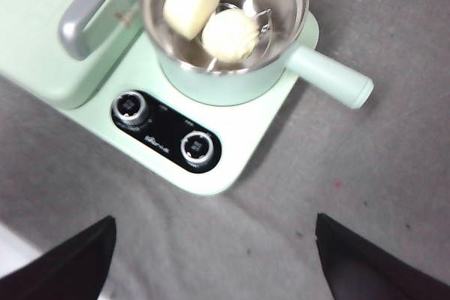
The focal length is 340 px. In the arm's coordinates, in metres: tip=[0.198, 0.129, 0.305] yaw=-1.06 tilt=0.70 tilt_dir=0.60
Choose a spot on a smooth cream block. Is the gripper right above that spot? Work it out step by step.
Smooth cream block: at (192, 4)
Spot straight below the gripper: (231, 248)
Offset right in the image ≈ -0.035 m
Offset up in the image ≈ 0.219 m
Image right, in the arm's axes = (cos(yaw), sin(yaw)) = (cos(-1.06), sin(-1.06)) = (0.489, -0.872)
Image up, in the arm's axes = (-sin(yaw), cos(yaw)) = (0.872, 0.489)
Move = offset right × image right + offset up × image up = -0.035 × (0.489, -0.872) + 0.219 × (0.872, 0.489) = (0.174, 0.138) m
Target = tip + move = (0.198, 0.129) + (0.174, 0.138) = (0.372, 0.267) m
Length of the move = √(0.174² + 0.138²) = 0.222 m
Lined up (within 0.02 m)? 0.222 ≥ 0.02, so no
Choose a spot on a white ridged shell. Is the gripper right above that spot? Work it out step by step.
White ridged shell: at (230, 34)
Spot straight below the gripper: (231, 248)
Offset right in the image ≈ 0.001 m
Offset up in the image ≈ 0.192 m
Image right, in the arm's axes = (cos(yaw), sin(yaw)) = (cos(-1.06), sin(-1.06)) = (0.489, -0.872)
Image up, in the arm's axes = (-sin(yaw), cos(yaw)) = (0.872, 0.489)
Move = offset right × image right + offset up × image up = 0.001 × (0.489, -0.872) + 0.192 × (0.872, 0.489) = (0.168, 0.093) m
Target = tip + move = (0.198, 0.129) + (0.168, 0.093) = (0.366, 0.222) m
Length of the move = √(0.168² + 0.093²) = 0.192 m
Lined up (within 0.02 m)? 0.192 ≥ 0.02, so no
